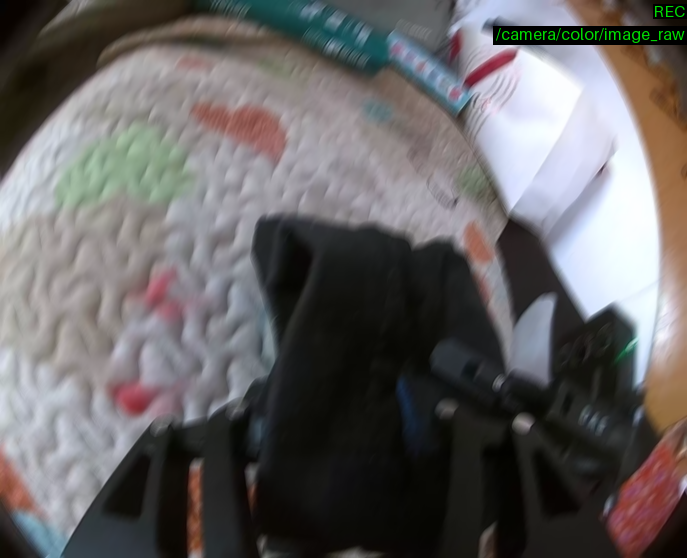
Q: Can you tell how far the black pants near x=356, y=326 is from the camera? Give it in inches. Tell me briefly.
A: 4.2 inches from the camera.
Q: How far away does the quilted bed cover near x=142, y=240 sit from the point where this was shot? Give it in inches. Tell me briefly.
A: Close to 4.4 inches.
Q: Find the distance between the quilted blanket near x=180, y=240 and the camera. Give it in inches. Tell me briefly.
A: About 5.0 inches.
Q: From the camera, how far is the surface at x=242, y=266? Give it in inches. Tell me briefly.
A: Maybe 5.9 inches.
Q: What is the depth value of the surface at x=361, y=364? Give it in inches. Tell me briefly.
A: Estimated at 4.0 inches.
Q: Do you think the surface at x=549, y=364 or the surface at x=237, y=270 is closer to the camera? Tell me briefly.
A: Pretty sure it's the surface at x=237, y=270.
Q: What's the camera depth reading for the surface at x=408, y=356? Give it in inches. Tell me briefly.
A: Depth: 4.6 inches.
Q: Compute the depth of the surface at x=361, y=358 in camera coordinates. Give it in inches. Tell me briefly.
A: Looks like 4.0 inches.
